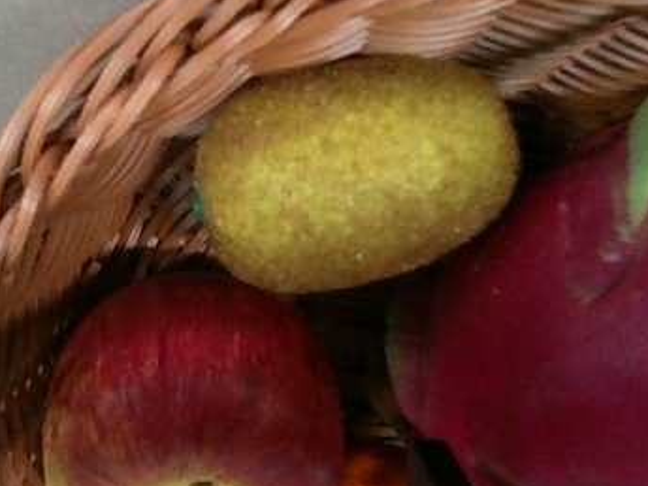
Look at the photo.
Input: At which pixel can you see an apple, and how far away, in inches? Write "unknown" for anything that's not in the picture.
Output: (191, 434), 6 inches
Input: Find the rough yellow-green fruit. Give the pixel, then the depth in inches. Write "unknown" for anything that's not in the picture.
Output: (355, 174), 5 inches
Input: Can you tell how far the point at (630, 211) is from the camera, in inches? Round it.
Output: 5 inches.
